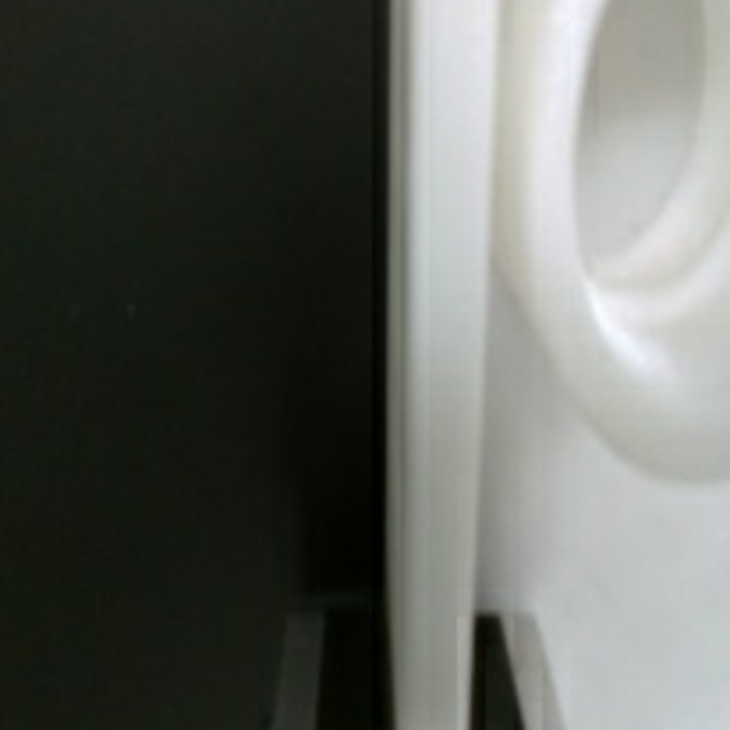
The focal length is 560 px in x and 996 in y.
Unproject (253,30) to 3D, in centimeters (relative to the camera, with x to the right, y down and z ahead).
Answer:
(-1.4, -2.4, 7.3)

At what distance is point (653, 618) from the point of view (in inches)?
4.16

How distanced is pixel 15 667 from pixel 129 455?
30mm

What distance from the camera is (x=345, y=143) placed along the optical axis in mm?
75

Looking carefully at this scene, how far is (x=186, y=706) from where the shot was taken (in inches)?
3.70

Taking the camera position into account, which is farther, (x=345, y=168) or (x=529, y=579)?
(x=529, y=579)

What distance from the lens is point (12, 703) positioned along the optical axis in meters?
0.094

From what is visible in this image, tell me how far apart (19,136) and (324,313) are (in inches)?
1.67

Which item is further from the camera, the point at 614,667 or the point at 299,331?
the point at 614,667

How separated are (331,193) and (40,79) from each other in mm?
39

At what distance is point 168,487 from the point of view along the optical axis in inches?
3.36

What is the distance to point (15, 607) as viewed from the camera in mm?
90

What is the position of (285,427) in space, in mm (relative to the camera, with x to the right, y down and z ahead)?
(-12, 5, 83)

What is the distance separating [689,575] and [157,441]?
0.095 m

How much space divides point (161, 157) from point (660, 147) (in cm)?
7.8

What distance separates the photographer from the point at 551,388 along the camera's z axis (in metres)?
0.098

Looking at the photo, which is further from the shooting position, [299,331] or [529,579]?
[529,579]

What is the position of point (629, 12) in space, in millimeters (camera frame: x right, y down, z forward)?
(42, -31, 88)

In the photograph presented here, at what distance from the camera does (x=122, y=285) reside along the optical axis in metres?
0.079

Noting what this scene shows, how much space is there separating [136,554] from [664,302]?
8.8 cm

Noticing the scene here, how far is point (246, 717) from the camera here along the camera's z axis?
9.4 cm
